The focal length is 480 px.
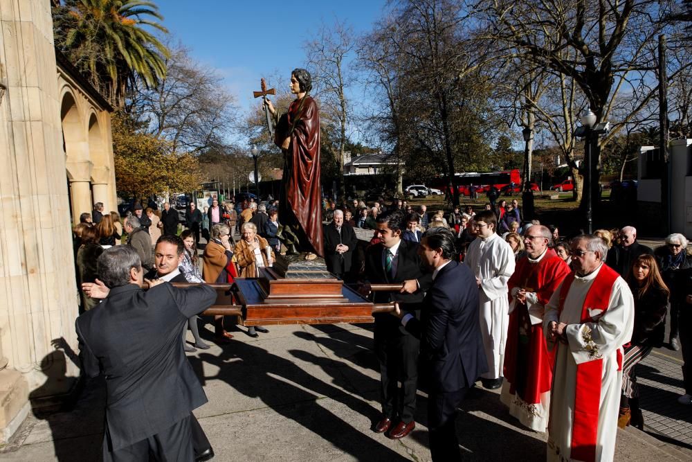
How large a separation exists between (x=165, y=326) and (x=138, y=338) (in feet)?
0.52

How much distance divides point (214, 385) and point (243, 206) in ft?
52.4

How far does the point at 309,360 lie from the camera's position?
643 centimetres

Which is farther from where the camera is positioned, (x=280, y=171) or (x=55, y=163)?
(x=280, y=171)

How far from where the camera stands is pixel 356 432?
14.8ft

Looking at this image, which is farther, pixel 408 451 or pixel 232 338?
pixel 232 338

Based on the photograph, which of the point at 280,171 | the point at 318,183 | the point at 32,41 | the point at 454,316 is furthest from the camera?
the point at 280,171

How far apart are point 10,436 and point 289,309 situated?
312 centimetres

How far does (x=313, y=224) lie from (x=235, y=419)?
222cm

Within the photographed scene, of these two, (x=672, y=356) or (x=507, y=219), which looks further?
(x=507, y=219)

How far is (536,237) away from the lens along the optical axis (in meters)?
4.75

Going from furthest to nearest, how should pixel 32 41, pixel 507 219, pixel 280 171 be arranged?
pixel 280 171 > pixel 507 219 > pixel 32 41

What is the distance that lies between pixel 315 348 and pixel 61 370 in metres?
3.19

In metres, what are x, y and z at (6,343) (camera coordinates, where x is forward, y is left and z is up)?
(4.73, 3.34, -1.10)

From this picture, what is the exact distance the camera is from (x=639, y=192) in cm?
2042

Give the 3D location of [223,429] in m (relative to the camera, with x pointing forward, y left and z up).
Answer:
(4.54, 1.16, -1.88)

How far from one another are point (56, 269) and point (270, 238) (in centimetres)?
674

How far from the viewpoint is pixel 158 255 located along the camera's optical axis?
387cm

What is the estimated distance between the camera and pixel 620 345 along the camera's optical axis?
3492 millimetres

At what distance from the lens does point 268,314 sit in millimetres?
3172

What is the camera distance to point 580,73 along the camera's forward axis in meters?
18.9

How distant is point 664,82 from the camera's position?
50.0 feet

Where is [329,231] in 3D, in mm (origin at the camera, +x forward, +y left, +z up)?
(7844, 277, -11)
